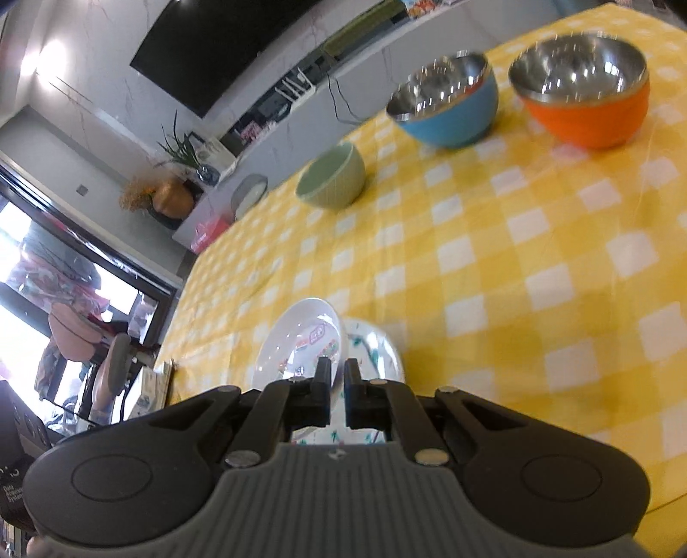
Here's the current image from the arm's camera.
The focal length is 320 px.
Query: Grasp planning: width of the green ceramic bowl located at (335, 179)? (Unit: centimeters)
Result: 8.4 centimeters.
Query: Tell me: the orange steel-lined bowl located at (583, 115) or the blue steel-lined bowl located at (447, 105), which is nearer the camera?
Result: The orange steel-lined bowl.
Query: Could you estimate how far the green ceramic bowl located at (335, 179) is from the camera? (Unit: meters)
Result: 0.346 meters.
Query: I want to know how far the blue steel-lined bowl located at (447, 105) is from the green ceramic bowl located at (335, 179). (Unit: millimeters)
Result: 152 millimeters.
